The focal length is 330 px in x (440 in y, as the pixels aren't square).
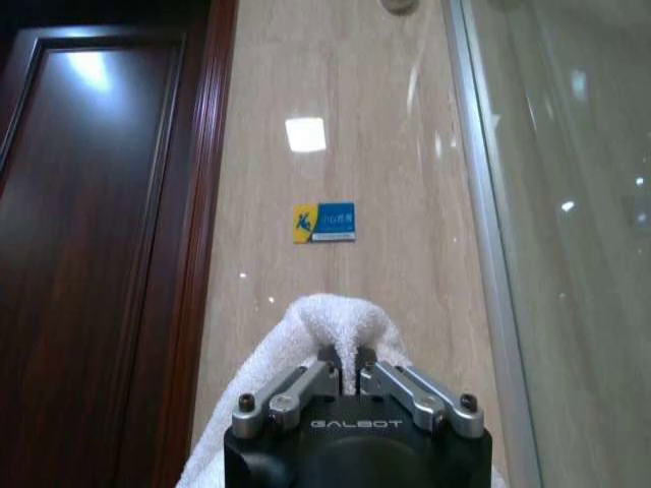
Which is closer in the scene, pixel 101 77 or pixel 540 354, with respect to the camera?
pixel 540 354

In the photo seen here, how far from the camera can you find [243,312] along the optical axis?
58.4 centimetres

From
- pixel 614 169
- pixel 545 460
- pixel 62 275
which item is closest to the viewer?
pixel 545 460

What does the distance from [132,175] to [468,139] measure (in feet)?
2.50

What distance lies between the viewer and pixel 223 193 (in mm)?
663

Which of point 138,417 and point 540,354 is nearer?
point 540,354

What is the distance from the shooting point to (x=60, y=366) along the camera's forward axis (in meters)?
0.67

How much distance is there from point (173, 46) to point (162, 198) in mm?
364

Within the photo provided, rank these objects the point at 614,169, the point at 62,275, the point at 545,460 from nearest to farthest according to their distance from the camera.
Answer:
the point at 545,460
the point at 614,169
the point at 62,275

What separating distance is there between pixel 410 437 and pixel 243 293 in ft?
1.67

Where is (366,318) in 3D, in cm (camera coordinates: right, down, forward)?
(2.5, 3.4, 20.6)

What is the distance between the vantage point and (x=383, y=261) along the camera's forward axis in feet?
1.96

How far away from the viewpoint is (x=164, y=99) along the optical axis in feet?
2.85

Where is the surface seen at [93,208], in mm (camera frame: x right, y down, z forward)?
(-549, -65, 782)

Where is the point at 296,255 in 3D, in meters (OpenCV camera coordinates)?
(-0.054, 0.013, 0.611)

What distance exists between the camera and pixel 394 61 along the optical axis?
0.73m

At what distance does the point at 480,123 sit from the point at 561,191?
16.7 centimetres

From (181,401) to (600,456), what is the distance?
0.62 meters

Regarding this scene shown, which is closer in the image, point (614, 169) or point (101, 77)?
point (614, 169)

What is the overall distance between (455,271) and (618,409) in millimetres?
266

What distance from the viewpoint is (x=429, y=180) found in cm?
64.1

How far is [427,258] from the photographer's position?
0.59 m

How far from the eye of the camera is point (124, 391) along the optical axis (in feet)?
2.13
